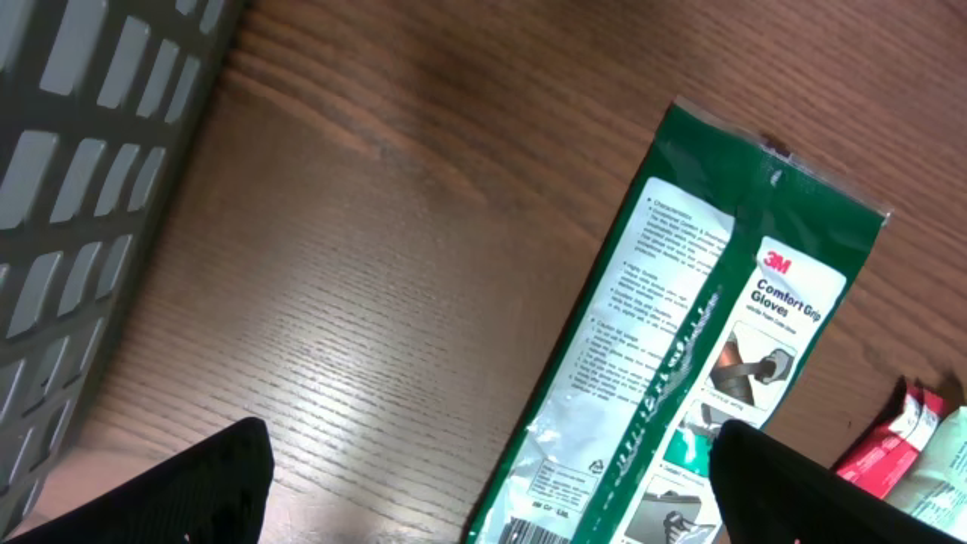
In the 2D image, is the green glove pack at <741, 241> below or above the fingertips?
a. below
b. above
b
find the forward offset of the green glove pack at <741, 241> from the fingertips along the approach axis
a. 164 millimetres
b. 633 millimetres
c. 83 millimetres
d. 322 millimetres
a
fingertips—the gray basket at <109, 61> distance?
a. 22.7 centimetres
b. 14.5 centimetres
b
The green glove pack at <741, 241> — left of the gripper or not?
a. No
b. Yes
a
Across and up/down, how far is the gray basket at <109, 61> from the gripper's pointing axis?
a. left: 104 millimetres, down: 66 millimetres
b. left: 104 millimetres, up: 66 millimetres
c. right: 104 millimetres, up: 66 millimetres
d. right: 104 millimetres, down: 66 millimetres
b
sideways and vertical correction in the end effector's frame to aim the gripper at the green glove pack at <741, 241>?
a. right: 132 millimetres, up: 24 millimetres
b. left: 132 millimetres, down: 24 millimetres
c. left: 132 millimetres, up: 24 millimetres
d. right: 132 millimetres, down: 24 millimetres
d
